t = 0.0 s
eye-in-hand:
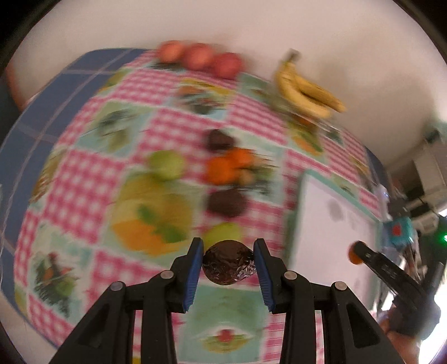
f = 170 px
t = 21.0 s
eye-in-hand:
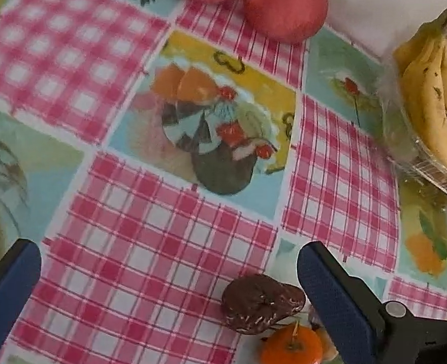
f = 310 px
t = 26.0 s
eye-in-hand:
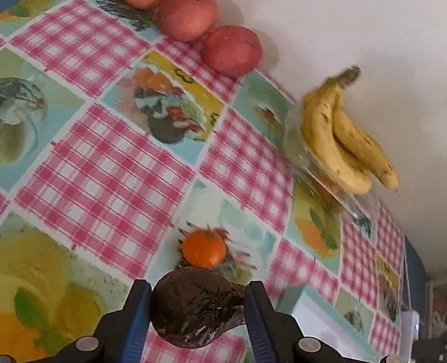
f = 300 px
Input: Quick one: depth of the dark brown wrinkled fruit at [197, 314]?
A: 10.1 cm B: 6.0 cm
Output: A
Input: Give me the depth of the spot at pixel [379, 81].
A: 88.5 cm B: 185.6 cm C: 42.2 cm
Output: C
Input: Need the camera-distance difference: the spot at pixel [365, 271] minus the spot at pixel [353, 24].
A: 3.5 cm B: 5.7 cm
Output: B
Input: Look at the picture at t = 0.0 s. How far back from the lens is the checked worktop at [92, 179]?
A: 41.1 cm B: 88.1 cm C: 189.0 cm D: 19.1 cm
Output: D
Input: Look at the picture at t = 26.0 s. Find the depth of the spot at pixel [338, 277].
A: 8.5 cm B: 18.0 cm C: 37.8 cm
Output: C
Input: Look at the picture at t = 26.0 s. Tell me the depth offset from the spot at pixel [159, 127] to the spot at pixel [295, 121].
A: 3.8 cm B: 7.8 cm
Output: B
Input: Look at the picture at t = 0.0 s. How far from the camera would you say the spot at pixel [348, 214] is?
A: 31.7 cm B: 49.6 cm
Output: A
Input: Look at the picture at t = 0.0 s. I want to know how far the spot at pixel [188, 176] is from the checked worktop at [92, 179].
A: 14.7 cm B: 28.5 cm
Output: A
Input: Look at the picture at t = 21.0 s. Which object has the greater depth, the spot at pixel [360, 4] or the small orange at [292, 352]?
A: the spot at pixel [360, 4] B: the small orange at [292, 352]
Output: A
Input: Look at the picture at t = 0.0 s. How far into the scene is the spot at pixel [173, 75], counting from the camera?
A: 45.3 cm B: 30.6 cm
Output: B
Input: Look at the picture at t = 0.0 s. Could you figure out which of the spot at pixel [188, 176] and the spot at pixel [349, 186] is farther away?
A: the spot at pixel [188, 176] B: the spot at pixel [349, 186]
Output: B
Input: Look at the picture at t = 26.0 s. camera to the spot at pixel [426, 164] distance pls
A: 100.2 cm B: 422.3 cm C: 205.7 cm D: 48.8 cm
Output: D
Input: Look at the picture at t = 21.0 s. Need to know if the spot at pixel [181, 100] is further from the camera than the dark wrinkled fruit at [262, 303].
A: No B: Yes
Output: B
